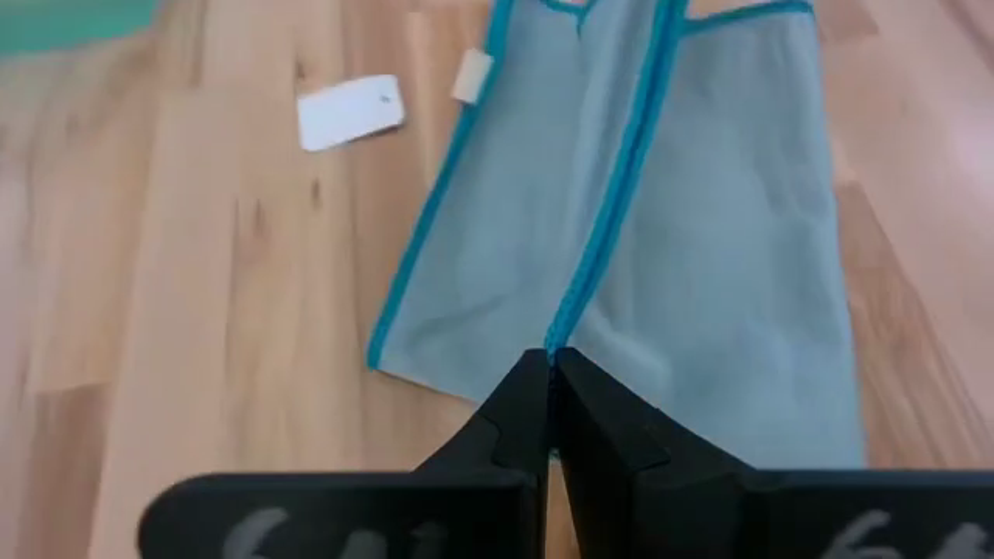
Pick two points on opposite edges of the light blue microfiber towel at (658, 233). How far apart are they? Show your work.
Real size: about 16.6 cm
Opposite edges: (413, 233), (836, 233)
Apparent size = 836 - 413 = 423 px
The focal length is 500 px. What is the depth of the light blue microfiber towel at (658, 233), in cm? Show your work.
Distance = focal length * real size / apparent size = 500 * 16.6 / 423 = 19.6 cm
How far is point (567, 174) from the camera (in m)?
0.212
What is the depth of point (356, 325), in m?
0.196
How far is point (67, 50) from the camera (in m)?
0.273
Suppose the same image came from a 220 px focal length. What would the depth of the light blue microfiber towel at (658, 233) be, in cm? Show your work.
Distance = focal length * real size / apparent size = 220 * 16.6 / 423 = 8.6 cm
